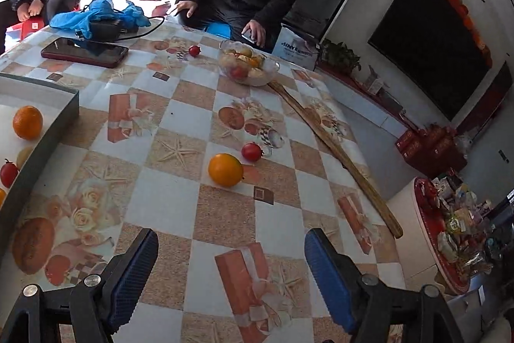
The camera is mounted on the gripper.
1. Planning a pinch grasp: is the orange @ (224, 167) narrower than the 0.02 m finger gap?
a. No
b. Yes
a.
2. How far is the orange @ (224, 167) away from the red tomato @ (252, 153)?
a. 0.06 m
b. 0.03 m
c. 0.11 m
a.
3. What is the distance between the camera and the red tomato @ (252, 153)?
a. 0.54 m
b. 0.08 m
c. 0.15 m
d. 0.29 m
d.
